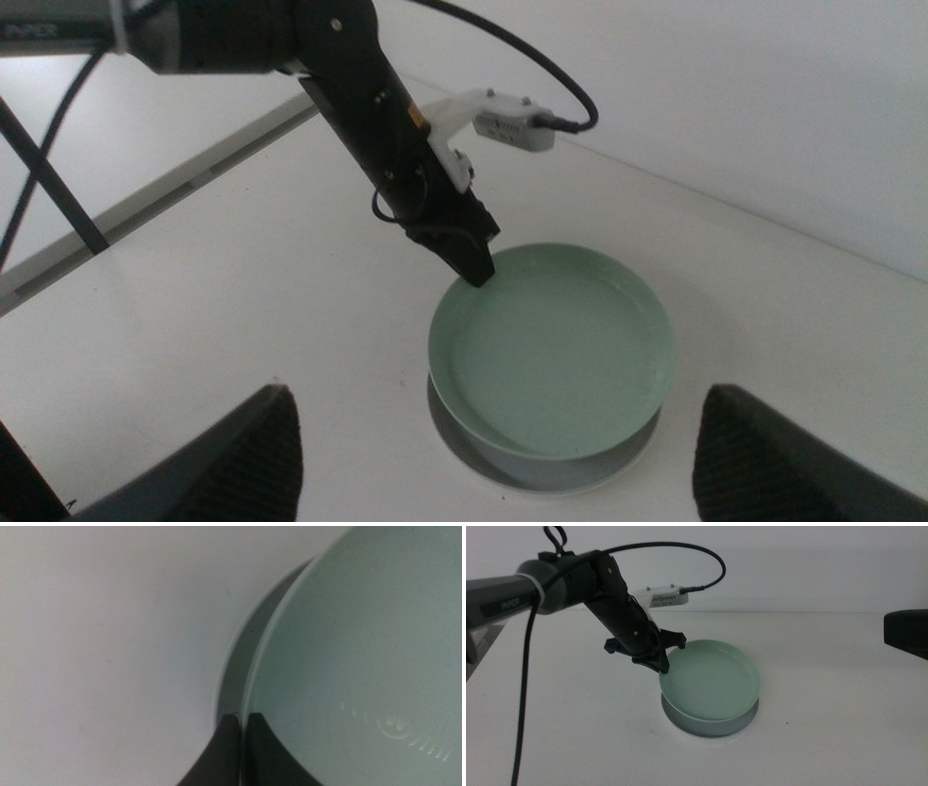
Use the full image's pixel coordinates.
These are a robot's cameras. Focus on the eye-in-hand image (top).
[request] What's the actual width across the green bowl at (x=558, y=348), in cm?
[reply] 18.1cm
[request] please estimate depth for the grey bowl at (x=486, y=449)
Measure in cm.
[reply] 49.9cm
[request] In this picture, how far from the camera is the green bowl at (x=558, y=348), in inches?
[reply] 20.1in
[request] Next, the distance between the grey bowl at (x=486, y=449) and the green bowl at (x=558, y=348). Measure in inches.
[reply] 3.8in
